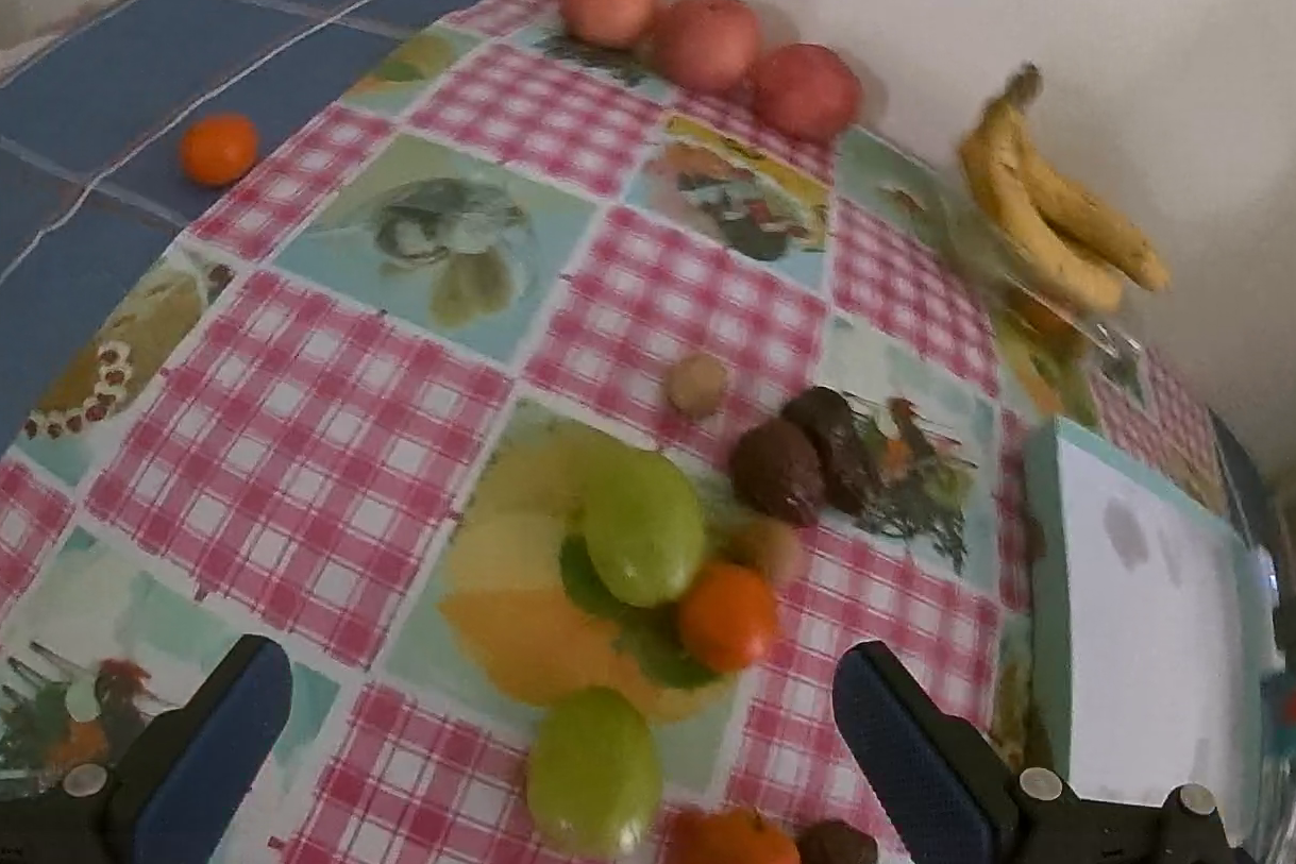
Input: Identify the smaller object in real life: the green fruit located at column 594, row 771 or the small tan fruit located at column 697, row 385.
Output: the small tan fruit
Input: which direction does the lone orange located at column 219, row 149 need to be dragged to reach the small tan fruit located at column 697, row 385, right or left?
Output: right
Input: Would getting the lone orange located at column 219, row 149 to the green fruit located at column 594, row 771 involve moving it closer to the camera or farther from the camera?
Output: closer
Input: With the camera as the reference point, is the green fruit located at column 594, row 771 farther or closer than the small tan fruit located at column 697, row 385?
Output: closer
